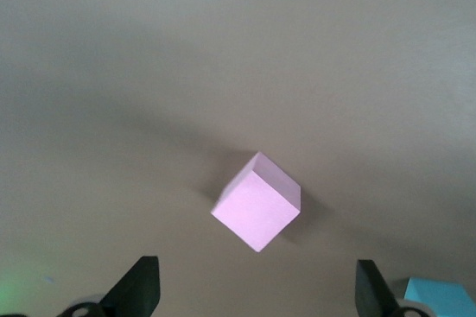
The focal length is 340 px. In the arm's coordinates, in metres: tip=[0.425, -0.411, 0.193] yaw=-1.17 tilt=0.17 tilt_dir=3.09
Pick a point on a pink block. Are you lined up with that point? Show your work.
Pink block: at (260, 201)
Going straight down, the gripper lands at: (283, 162)
Offset right in the picture: about -0.017 m
Offset up in the picture: about -0.019 m
Picture right, in the arm's axes = (cos(yaw), sin(yaw)) = (cos(-1.17), sin(-1.17)) = (0.390, -0.921)
Picture up, in the arm's axes = (-sin(yaw), cos(yaw)) = (0.921, 0.390)
Move = offset right * picture right + offset up * picture up = -0.017 * (0.390, -0.921) + (-0.019) * (0.921, 0.390) = (-0.024, 0.008) m
Target = tip + move = (0.425, -0.411) + (-0.024, 0.008) = (0.401, -0.403) m
Length of the move = sqrt((-0.024)^2 + 0.008^2) = 0.025 m
Lined up (within 0.02 m)? 0.025 >= 0.02, so no
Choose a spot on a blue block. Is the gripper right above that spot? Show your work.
Blue block: at (453, 307)
Going straight down, the gripper lands at: (283, 162)
Offset right in the picture: about 0.174 m
Offset up in the picture: about -0.139 m
Picture right, in the arm's axes = (cos(yaw), sin(yaw)) = (cos(-1.17), sin(-1.17)) = (0.390, -0.921)
Picture up, in the arm's axes = (-sin(yaw), cos(yaw)) = (0.921, 0.390)
Move = offset right * picture right + offset up * picture up = 0.174 * (0.390, -0.921) + (-0.139) * (0.921, 0.390) = (-0.060, -0.214) m
Target = tip + move = (0.425, -0.411) + (-0.060, -0.214) = (0.365, -0.625) m
Length of the move = sqrt((-0.060)^2 + (-0.214)^2) = 0.222 m
Lined up (within 0.02 m)? 0.222 >= 0.02, so no
